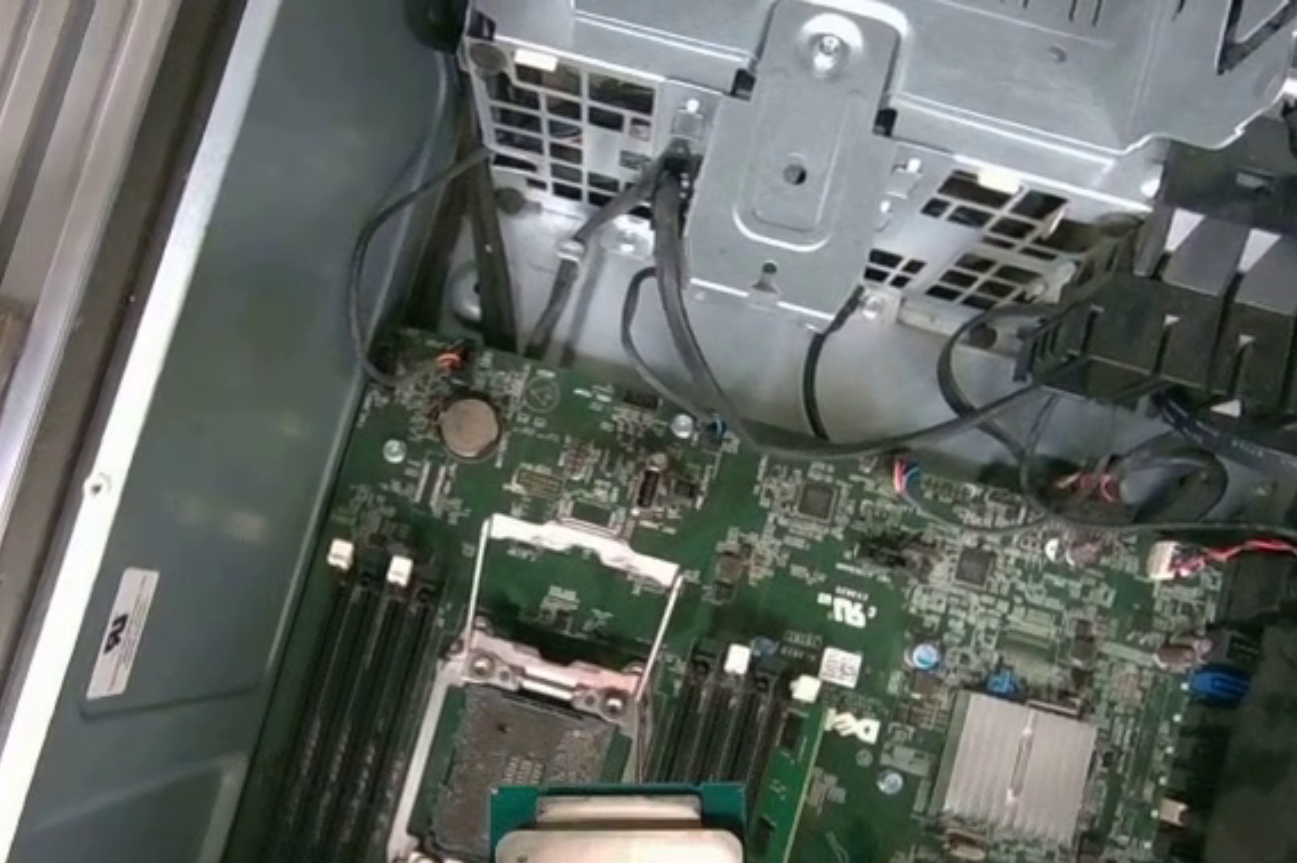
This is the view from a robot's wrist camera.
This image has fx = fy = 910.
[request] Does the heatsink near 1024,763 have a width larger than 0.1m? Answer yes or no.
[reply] no
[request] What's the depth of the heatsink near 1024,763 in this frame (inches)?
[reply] 11.8in
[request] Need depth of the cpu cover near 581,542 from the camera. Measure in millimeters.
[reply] 315mm
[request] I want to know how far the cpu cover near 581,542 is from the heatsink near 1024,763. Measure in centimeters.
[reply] 16.5cm
